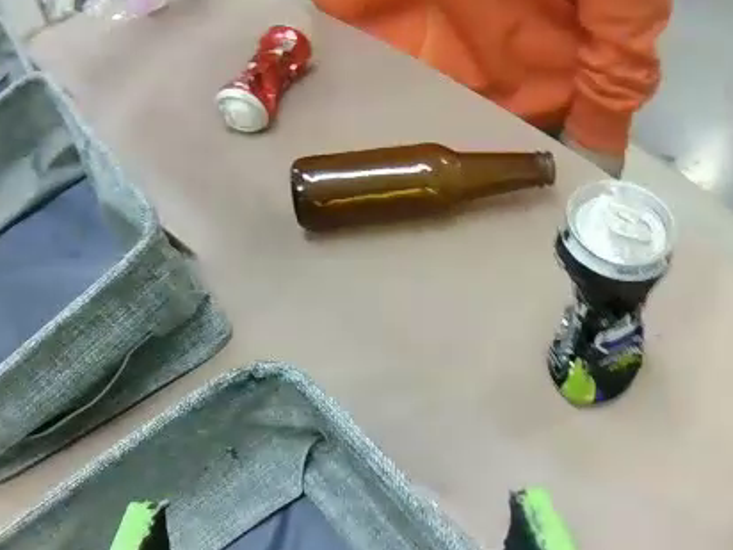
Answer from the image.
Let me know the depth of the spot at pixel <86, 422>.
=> 15.3 in
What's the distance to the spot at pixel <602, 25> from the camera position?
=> 23.6 in
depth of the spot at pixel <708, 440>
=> 13.4 in
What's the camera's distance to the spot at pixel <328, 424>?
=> 12.1 in
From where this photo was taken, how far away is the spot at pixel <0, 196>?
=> 21.0 in
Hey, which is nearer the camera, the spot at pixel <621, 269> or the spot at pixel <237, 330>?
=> the spot at pixel <621, 269>
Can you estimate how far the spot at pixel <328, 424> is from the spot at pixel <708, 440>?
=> 9.1 in
